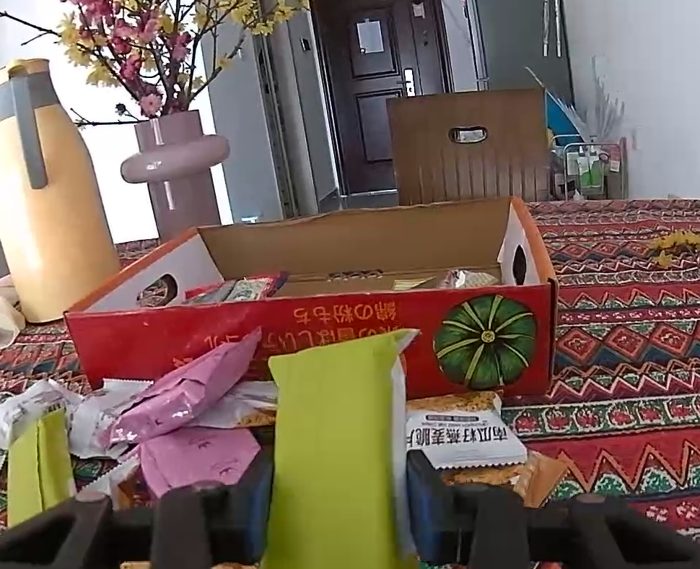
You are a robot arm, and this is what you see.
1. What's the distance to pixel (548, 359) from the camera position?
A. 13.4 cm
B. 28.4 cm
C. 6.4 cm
B
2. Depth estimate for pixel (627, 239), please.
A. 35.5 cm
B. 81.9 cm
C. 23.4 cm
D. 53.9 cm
D
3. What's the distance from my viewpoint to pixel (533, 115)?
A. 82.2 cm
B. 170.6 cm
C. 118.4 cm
C
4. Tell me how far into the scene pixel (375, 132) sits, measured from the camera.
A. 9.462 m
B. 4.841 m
B
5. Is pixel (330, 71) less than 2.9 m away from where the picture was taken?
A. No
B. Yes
A
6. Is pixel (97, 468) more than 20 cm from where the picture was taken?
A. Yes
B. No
A
